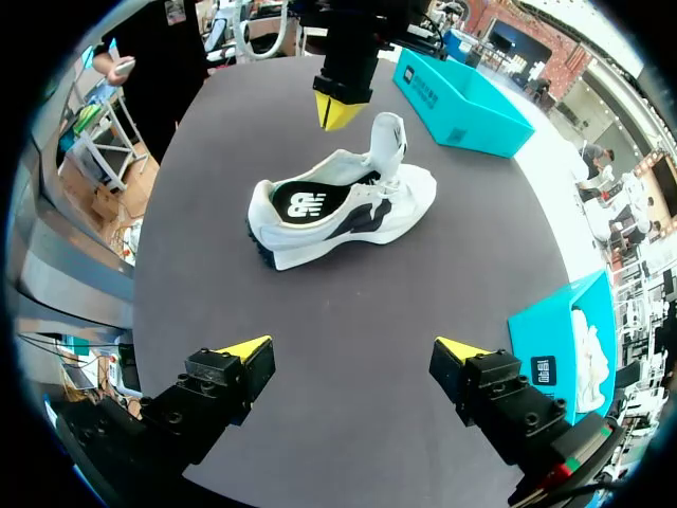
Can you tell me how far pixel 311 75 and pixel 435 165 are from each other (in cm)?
48.3

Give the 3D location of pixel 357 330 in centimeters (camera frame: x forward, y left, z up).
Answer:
(28.4, -0.4, -9.3)

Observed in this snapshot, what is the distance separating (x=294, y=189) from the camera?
9.63 inches

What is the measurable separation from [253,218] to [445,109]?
45.6cm

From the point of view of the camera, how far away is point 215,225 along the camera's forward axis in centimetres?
30.0

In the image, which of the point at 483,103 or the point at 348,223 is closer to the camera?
the point at 348,223

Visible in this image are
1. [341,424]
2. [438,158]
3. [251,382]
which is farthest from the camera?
[438,158]

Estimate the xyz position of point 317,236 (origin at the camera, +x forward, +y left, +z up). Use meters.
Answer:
(0.247, 0.041, 0.027)

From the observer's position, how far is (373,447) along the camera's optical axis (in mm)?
228

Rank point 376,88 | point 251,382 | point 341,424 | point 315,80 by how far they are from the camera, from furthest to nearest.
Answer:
1. point 376,88
2. point 341,424
3. point 315,80
4. point 251,382

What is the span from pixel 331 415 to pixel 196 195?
412 millimetres

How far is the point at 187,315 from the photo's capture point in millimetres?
247

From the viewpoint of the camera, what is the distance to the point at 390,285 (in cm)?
31.4

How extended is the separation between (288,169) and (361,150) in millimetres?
147

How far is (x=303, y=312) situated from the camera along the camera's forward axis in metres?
0.281

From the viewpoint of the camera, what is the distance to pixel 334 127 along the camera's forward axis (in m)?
0.168

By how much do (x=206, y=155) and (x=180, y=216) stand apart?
0.148 metres

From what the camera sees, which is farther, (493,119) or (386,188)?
(493,119)

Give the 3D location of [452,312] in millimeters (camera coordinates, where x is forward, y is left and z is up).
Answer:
(314, -152, -81)

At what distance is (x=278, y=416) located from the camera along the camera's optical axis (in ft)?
0.743

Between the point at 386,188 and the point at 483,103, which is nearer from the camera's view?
the point at 386,188

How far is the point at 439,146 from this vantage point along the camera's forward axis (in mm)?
449

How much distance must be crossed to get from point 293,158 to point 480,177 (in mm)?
417
